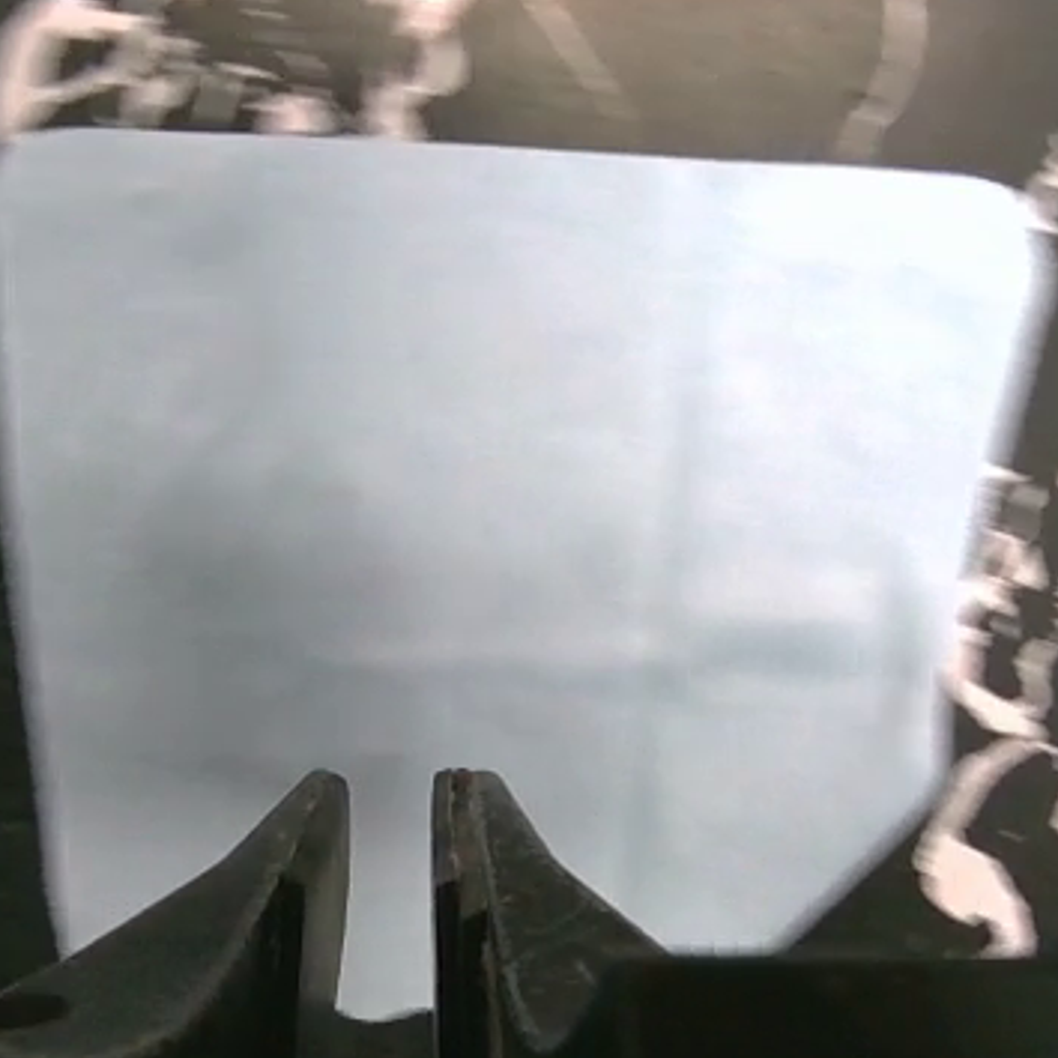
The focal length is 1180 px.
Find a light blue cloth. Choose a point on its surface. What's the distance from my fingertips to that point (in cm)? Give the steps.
Where the fingertips would meet: at (389, 792), depth ≈ 14.9 cm
Light blue cloth: at (542, 467), depth ≈ 16.3 cm
Forward = object depth - fingertip depth = 16.3 - 14.9 = 1.4 cm
Right of the fingertips ≈ 2.0 cm
Down from the fingertips ≈ -4.3 cm
Distance = sqrt(forward^2 + right^2 + down^2) = sqrt(1.4^2 + 2.0^2 + (-4.3)^2) = 4.9 cm
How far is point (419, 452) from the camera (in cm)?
16.1
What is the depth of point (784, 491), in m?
0.166
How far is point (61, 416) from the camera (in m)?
0.156
